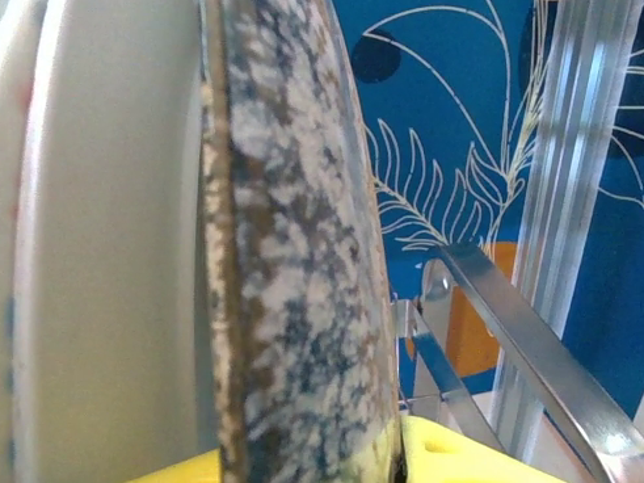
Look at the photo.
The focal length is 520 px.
depth of the speckled grey plate at pixel (x=301, y=278)
I need it in cm. Answer: I'd estimate 5.4 centimeters.
What distance is the spot at (x=142, y=61) from the camera at, in cm? Answer: It's about 8.0 centimeters away.
Is the spot at (x=488, y=99) or is the spot at (x=475, y=305) the farther one from the camera? Answer: The spot at (x=488, y=99) is more distant.
